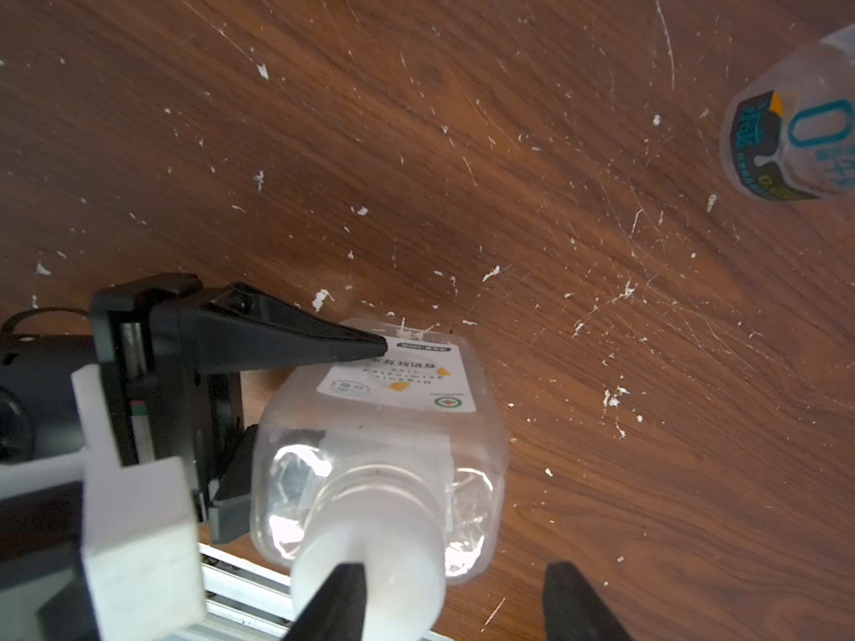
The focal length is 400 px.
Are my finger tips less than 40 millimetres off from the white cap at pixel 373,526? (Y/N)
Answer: Y
